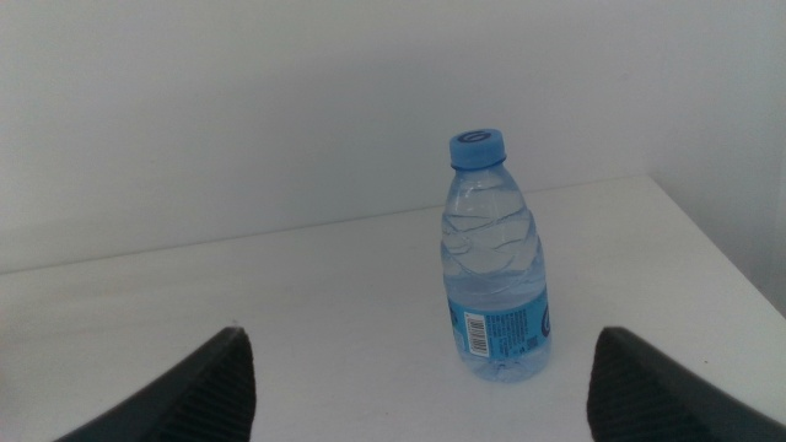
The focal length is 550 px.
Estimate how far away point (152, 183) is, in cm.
66.3
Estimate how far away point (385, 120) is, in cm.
60.8
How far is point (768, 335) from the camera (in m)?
0.36
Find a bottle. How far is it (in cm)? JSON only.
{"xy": [493, 252], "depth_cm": 32.9}
